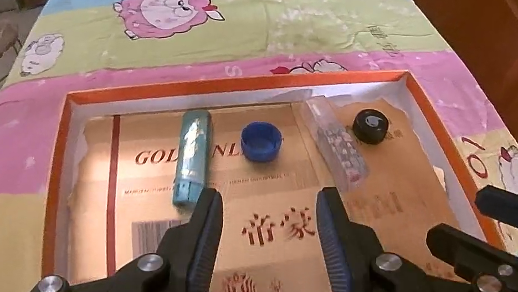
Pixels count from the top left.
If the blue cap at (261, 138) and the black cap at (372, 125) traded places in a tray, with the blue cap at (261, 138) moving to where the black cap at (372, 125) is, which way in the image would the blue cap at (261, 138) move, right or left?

right

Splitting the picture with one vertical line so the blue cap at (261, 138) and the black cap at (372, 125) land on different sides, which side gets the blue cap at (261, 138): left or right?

left

